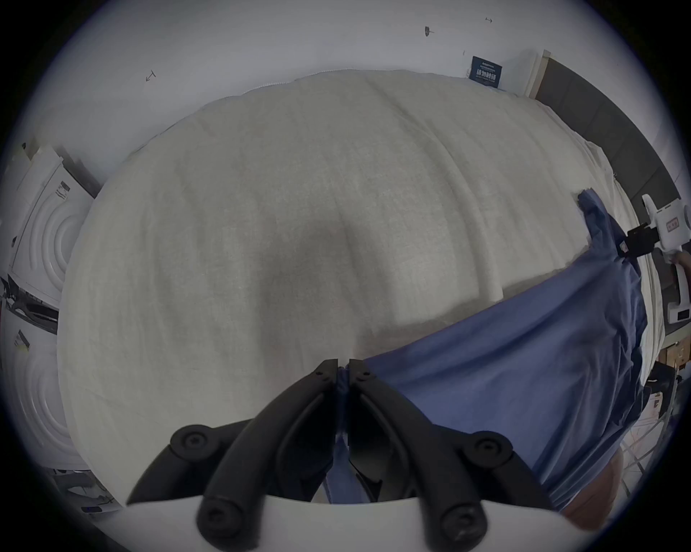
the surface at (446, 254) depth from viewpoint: 15.8 cm
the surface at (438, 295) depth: 14.6 cm
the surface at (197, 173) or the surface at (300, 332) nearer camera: the surface at (300, 332)
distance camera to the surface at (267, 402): 12.4 cm
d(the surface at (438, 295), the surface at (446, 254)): 3.8 cm
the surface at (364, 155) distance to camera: 20.9 cm
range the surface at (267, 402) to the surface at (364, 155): 26.0 cm
